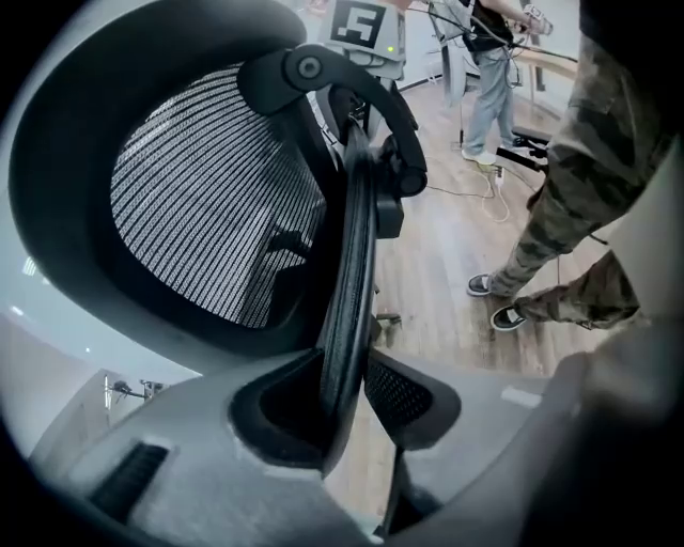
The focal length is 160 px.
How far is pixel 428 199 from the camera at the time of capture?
1.011 metres

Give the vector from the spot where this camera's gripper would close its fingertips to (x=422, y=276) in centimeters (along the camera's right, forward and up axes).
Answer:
(45.6, 76.3, 3.0)

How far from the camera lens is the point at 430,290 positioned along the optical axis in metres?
0.821

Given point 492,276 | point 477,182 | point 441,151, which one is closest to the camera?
point 492,276

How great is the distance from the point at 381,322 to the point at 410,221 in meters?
0.699

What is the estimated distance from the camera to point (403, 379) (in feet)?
0.234

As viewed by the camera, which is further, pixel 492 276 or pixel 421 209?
pixel 421 209

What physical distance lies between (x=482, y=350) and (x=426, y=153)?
1558 millimetres

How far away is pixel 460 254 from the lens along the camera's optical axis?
785 mm

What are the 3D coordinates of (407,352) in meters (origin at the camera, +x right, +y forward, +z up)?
(0.347, 0.769, -0.424)

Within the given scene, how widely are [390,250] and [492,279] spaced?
0.623 m

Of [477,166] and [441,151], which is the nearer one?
[477,166]

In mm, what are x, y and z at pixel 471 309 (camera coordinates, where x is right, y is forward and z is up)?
(642, 663, -184)

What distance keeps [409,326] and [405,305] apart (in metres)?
0.123

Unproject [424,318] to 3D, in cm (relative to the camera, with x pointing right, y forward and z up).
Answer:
(43.9, 78.5, -24.9)

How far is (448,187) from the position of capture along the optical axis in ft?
3.117

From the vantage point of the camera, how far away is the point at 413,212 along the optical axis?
1046 millimetres

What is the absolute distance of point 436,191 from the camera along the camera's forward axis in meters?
0.992

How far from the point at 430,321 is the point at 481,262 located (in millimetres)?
423

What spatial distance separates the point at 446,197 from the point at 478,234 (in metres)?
0.360

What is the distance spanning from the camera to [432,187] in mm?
1023

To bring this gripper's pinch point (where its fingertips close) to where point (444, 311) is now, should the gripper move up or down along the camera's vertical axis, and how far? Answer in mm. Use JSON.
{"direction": "down", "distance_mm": 150}

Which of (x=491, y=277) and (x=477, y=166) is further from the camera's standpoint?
(x=477, y=166)

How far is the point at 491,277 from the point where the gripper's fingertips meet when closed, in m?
0.920

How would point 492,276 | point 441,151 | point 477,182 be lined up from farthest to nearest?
point 441,151
point 477,182
point 492,276

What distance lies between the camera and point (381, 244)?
111.4 centimetres
